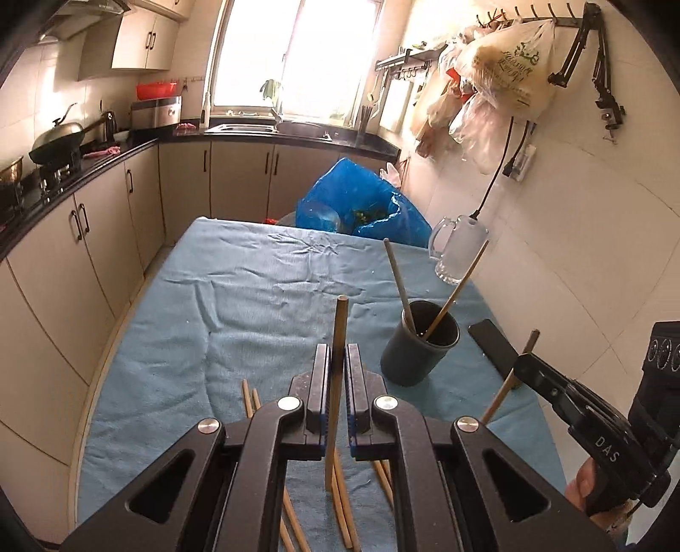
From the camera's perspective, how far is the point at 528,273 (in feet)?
1.773

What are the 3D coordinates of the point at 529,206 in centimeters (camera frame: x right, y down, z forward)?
(50.6, -20.6, 53.0)

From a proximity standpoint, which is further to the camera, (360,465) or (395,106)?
(395,106)

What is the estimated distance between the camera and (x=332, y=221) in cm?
82.9

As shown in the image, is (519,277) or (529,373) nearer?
(529,373)

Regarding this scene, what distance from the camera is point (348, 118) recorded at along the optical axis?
5.637 ft

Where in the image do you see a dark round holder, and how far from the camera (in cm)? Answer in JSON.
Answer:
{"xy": [420, 341], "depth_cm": 28.7}

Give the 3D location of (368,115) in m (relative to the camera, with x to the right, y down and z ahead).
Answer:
(0.215, -1.192, 1.562)

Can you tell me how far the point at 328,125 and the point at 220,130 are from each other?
2.624 ft

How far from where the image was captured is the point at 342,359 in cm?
11.8

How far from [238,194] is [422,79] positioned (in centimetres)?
124.0

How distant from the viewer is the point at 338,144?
4.351ft

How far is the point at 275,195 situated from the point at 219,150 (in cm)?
43.8

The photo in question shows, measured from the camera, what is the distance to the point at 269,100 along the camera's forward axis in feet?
4.458

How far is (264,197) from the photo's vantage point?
1.447 metres

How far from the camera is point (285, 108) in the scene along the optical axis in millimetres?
1625

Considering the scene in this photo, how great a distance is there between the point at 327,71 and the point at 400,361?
2030 millimetres

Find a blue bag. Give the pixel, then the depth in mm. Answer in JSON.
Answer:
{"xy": [362, 208], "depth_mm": 897}

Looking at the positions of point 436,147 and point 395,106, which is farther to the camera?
point 395,106

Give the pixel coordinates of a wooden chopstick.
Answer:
[340, 327]
